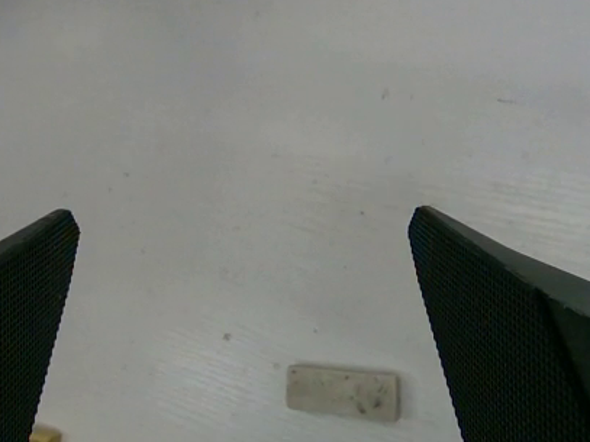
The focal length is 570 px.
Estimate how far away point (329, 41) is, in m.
0.342
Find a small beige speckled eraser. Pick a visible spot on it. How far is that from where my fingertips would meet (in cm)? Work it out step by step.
Where the fingertips would meet: pixel (242, 209), depth ≈ 14.9 cm
Small beige speckled eraser: pixel (325, 392), depth ≈ 27.9 cm
Ahead = object depth - fingertip depth = 27.9 - 14.9 = 13.0 cm
Right of the fingertips ≈ 4.0 cm
Down from the fingertips ≈ 10.6 cm
Total distance = √(ahead² + right² + down²) = √(13.0² + 4.0² + 10.6²) = 17.2 cm
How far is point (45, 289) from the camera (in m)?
0.126
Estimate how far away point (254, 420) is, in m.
0.295
